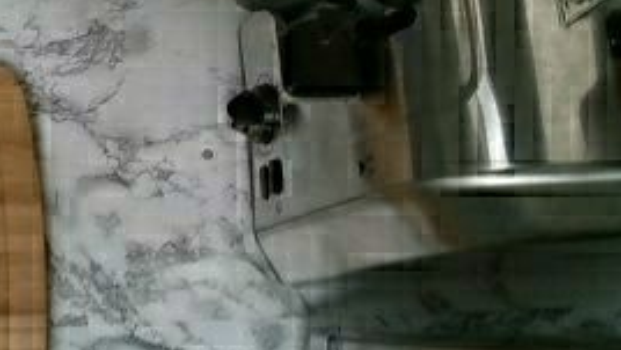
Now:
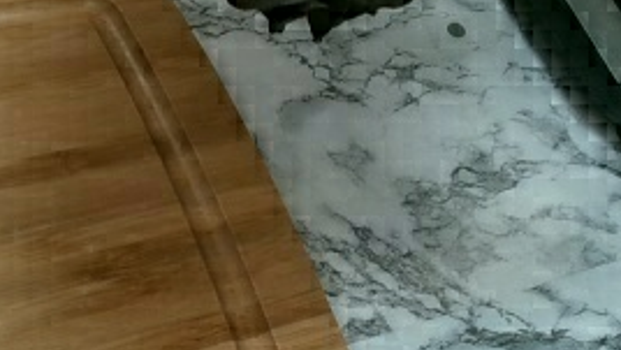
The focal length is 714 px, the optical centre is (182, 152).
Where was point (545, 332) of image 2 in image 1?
[171, 348]
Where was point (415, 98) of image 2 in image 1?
[162, 193]
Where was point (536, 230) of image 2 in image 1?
[195, 290]
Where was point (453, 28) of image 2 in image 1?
[206, 153]
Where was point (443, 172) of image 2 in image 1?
[158, 243]
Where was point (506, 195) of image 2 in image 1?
[187, 266]
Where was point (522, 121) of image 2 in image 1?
[219, 224]
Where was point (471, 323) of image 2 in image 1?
[133, 332]
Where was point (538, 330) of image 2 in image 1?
[168, 346]
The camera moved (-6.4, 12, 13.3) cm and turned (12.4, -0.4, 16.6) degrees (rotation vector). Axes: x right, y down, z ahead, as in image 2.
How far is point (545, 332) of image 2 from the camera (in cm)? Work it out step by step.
In image 1: (171, 348)
Lens distortion: small
Without the rotation = (171, 348) rotated by (-12.4, 0.4, -16.6) degrees = (260, 519)
Parallax in x = 260 − 545 = -285 px
Pixels from centre = 260 − 182 = 78 px
Depth = (focal length × move right − pixels from centre × move ahead) / parallax = (714 × (-6.4) − 78 × 13.3) / (-285) = (-4569.6 − 1037.4) / (-285) = -5607 / (-285) = 19.7 cm
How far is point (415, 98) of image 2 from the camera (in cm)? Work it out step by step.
In image 1: (162, 193)
Lens distortion: small
Without the rotation = (162, 193) rotated by (-12.4, 0.4, -16.6) degrees = (202, 354)
Parallax in y = 354 − 98 = 256 px
Pixels from centre = 354 − 152 = 202 px
Depth = (focal length × move down − pixels from centre × move ahead) / parallax = (714 × 12 − 202 × 13.3) / 256 = (8568 − 2686.6) / 256 = 5881.4 / 256 = 23.0 cm
